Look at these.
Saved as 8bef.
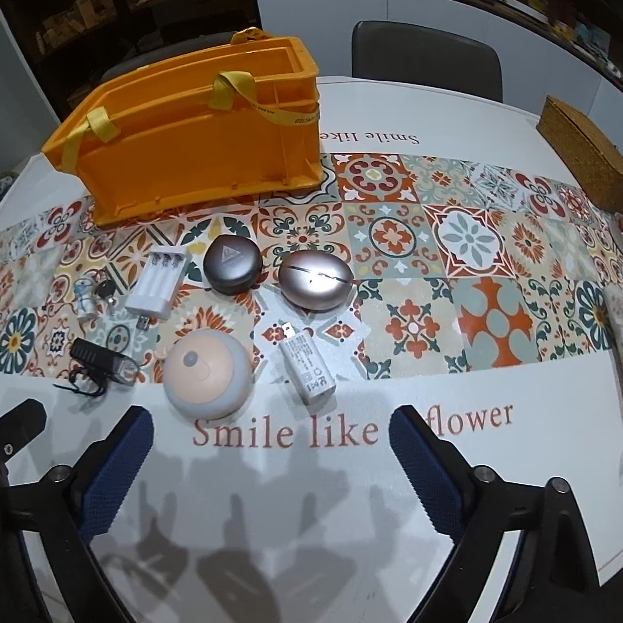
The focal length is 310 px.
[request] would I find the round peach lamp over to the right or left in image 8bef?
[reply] Left.
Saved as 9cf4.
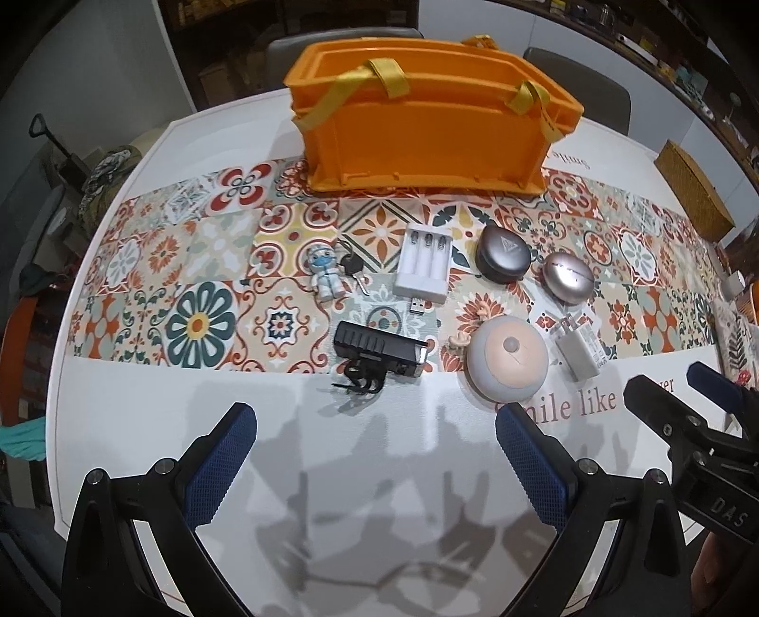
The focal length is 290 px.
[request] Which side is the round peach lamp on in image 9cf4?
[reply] Right.
